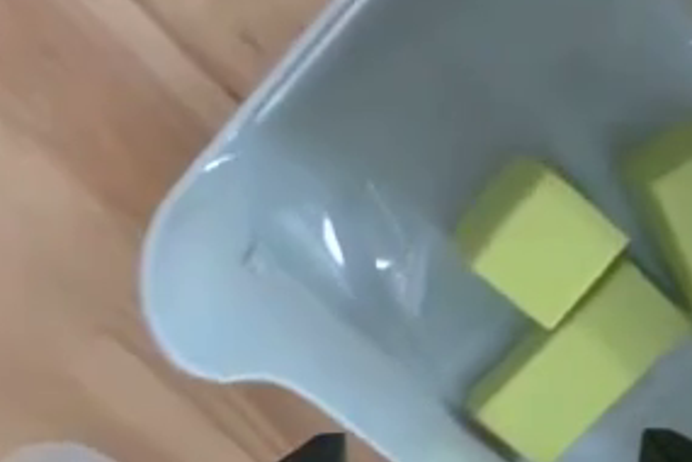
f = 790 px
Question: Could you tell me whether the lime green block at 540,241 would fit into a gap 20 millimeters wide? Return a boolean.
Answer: False

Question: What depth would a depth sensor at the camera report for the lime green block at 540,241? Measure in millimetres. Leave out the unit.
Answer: 193

